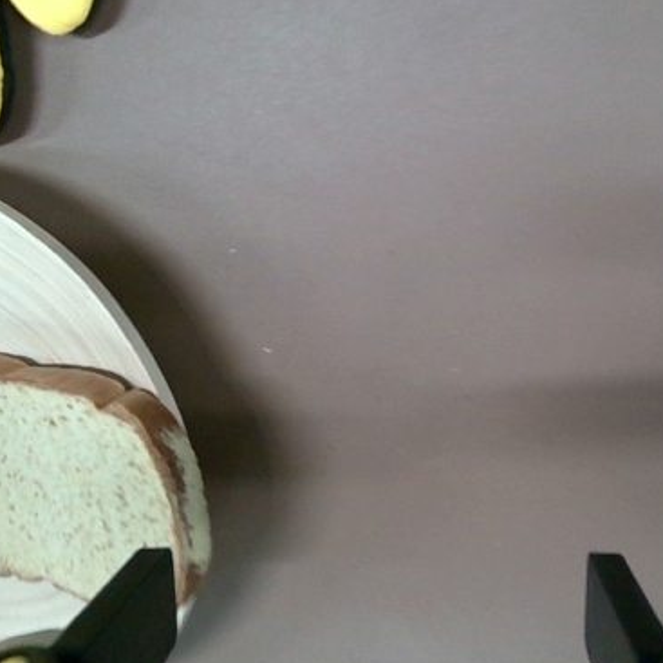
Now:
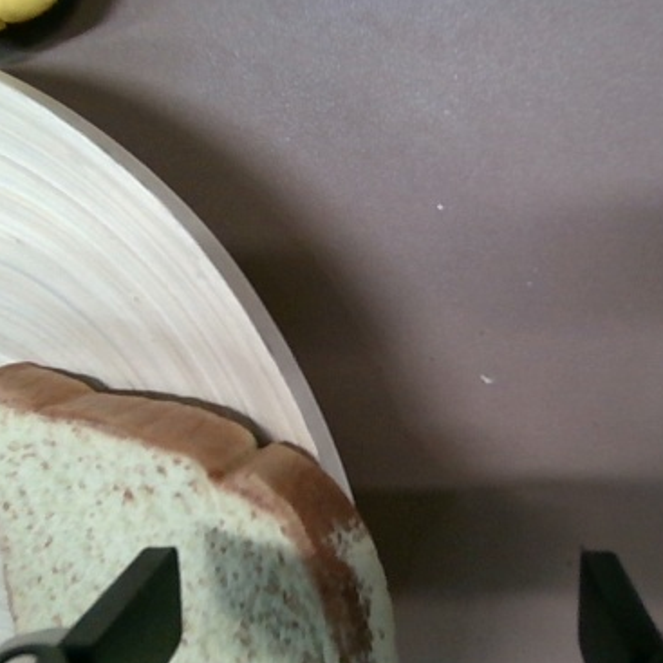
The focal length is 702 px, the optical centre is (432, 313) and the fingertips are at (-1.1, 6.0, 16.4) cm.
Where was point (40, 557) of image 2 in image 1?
out of view
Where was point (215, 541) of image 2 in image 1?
[101, 442]
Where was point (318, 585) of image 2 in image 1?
[152, 458]
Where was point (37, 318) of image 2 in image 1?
out of view
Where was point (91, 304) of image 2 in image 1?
[24, 313]
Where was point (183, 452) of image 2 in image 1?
[81, 395]
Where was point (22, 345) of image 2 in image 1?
out of view
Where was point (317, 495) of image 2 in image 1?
[153, 413]
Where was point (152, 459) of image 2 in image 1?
[64, 400]
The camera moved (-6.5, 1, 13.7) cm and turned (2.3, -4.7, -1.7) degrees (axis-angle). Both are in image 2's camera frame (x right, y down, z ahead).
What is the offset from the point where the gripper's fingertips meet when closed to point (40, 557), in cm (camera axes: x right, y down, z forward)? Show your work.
Match in image 1: out of view, so can't triangulate
Estimated depth ≈ 19.4 cm
Right of the camera ≈ -11.0 cm
Down from the camera ≈ 6.8 cm
Offset = (right, down, depth) - fingertips = (-11.0, 6.8, 19.4) - (-1.1, 6.0, 16.4) = (-9.9, 0.8, 3.0) cm
Between the fingers? no
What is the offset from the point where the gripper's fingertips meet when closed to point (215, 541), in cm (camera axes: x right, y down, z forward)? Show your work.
Match in image 1: (101, 442)
Lens distortion: small
With the camera's turn undone = (101, 442) rotated by (-2.3, 4.7, 1.7) degrees = (163, 458)
Shift in y = 458 - 541 = -83 px
Pixels from centre = 458 - 313 = 145 px
Depth = (focal length × move down - pixels from centre × move ahead) / shift = (702 × 1 - 145 × 13.7) / (-83) = (702 - 1986.5) / (-83) = -1284.5 / (-83) = 15.5 cm
Right of the camera = (x - centre x) × depth / focal length = (215 - 432) × 15.5 / 702 = -4.8 cm
Down from the camera = (y - centre y) × depth / focal length = (541 - 313) × 15.5 / 702 = 5.0 cm
Offset = (right, down, depth) - fingertips = (-4.8, 5.0, 15.5) - (-1.1, 6.0, 16.4) = (-3.7, -1.0, -0.9) cm
Between the fingers? maybe
